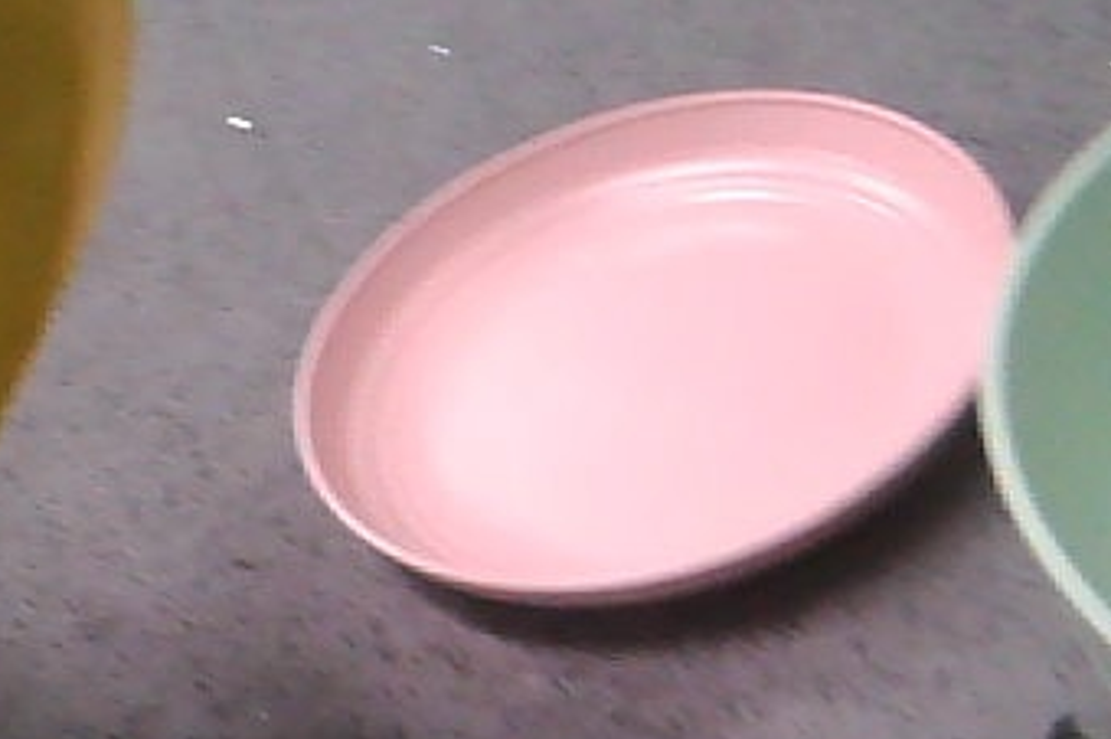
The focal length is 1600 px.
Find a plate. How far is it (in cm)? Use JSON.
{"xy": [674, 328], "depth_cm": 46.0}
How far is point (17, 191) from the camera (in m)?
0.20
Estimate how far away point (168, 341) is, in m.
0.55
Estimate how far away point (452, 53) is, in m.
0.63
